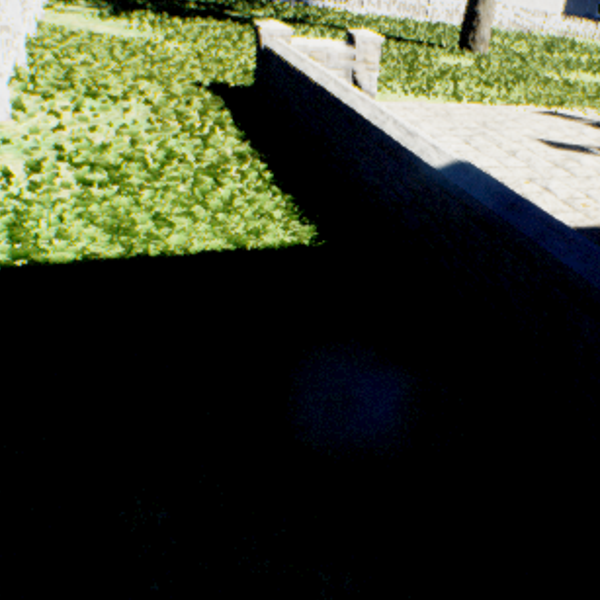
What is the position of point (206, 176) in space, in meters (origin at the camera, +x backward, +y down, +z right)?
(-5.98, -1.16, -0.83)

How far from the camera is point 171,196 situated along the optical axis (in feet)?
18.2

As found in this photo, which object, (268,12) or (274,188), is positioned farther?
(268,12)

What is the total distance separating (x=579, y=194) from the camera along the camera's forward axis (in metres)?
6.32

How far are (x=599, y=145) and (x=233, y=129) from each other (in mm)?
5080

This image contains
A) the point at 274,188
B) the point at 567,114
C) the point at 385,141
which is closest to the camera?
the point at 385,141

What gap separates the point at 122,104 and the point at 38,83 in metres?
1.38

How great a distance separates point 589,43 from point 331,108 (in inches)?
876

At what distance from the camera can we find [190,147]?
6.95 meters

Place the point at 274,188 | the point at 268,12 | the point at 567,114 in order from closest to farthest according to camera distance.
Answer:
1. the point at 274,188
2. the point at 567,114
3. the point at 268,12

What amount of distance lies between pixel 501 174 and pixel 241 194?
299 centimetres

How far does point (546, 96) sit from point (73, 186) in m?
9.11

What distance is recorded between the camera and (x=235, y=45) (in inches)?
509

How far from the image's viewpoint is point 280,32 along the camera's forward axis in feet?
27.9

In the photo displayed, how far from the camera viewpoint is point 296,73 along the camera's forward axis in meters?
7.21

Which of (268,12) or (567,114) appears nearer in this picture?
(567,114)

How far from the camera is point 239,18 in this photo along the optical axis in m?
17.4

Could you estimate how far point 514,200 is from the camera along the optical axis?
355 centimetres

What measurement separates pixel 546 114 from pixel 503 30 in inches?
644

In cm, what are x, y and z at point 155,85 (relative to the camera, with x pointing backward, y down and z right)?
(-915, -305, -197)

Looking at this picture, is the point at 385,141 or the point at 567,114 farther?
the point at 567,114

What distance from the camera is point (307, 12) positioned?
20644 millimetres

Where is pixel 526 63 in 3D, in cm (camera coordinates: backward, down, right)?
(-1542, -626, 596)
